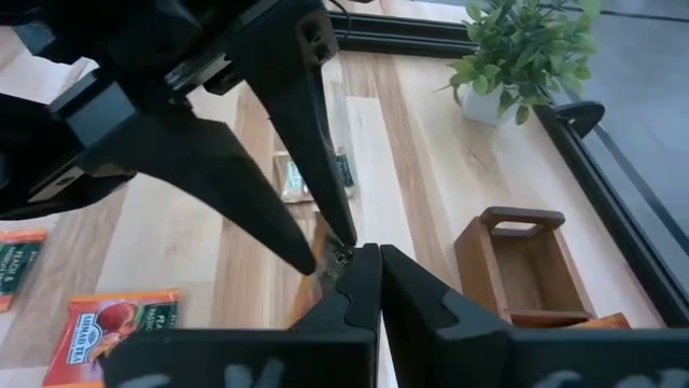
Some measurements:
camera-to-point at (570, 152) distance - 43.5 centimetres.
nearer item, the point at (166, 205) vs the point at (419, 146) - The point at (166, 205).
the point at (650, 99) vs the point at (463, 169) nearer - The point at (463, 169).
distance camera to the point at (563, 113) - 45.1 centimetres.
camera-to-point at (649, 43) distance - 268.4 centimetres.
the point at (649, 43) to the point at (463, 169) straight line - 338.6 centimetres.
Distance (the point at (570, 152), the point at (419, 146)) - 19.6 centimetres.
